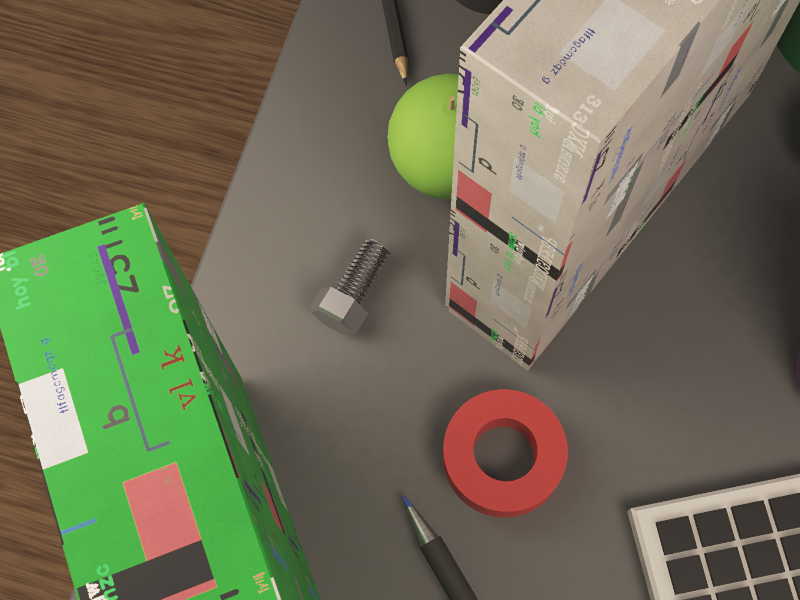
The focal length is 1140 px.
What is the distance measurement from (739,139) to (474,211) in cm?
24.0

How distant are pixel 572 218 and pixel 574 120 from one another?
2.43 inches

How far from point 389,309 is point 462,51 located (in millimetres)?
259

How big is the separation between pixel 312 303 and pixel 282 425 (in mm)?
66

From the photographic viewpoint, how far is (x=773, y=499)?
21.92 inches

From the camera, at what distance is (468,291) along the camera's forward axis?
1.837ft

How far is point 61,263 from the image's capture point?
0.380 metres

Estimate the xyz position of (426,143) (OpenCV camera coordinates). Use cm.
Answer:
(1.4, -8.0, 58.2)

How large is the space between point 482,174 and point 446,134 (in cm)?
14.8

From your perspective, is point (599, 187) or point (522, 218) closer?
point (599, 187)

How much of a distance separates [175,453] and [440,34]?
383 millimetres

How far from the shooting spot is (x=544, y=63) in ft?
1.194

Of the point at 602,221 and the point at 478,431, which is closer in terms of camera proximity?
the point at 602,221

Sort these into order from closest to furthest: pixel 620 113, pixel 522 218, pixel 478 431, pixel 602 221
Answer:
pixel 620 113, pixel 522 218, pixel 602 221, pixel 478 431

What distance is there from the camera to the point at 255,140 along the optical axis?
0.647 metres

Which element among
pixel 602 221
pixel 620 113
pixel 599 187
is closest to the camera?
pixel 620 113

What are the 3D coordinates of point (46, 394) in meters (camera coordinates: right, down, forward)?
(-0.113, 0.030, 0.365)

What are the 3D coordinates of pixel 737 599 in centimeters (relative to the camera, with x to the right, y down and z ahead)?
(16.1, 14.2, 54.1)

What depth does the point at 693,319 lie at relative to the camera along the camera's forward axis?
606mm

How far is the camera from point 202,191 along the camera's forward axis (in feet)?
4.638

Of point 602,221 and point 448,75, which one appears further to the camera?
point 448,75

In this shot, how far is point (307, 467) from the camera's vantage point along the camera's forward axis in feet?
1.914

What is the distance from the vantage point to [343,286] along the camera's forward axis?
0.597 metres
